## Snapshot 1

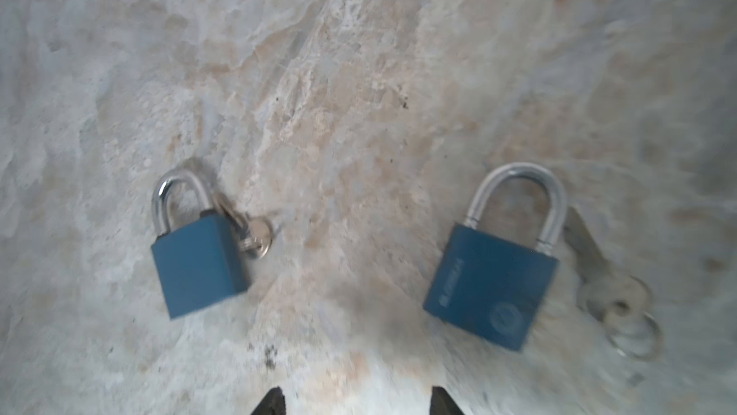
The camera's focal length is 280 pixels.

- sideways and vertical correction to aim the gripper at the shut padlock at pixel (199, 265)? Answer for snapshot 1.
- 0.072 m to the left; 0.018 m up.
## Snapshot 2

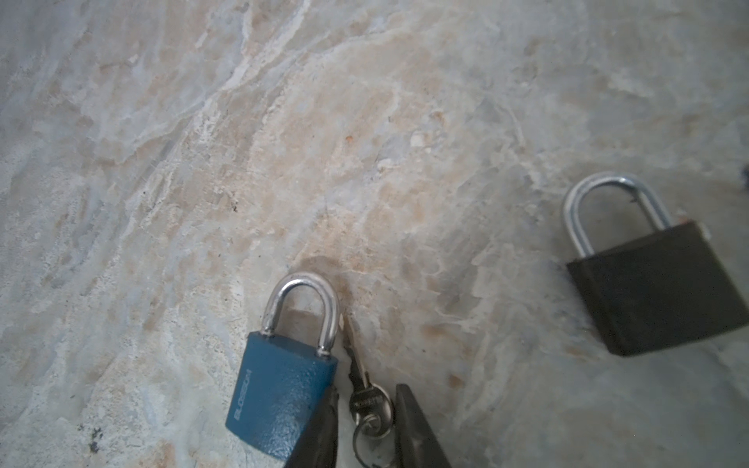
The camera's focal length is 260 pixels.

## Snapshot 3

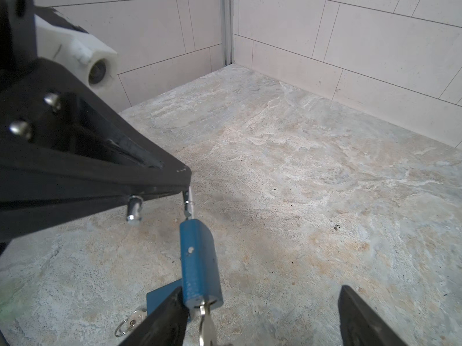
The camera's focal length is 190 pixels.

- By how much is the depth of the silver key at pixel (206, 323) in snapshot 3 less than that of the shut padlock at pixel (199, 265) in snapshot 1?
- 0.054 m.
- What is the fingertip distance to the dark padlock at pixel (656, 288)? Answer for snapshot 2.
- About 0.097 m.
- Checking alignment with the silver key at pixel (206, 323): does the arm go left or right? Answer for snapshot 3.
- Left.
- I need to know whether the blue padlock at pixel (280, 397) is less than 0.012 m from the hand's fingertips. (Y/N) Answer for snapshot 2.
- N.
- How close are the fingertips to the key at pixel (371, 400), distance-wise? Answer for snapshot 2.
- About 0.006 m.
